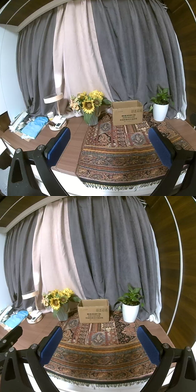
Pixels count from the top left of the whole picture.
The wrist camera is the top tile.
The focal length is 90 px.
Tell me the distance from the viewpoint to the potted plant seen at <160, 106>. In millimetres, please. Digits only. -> 639
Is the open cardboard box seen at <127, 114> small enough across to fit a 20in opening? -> Yep
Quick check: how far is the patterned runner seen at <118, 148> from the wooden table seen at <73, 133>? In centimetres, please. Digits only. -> 35.8
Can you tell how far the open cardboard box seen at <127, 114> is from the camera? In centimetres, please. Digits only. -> 67.3
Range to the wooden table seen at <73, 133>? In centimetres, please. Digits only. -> 64.6
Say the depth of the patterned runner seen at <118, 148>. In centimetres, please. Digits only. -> 48.6
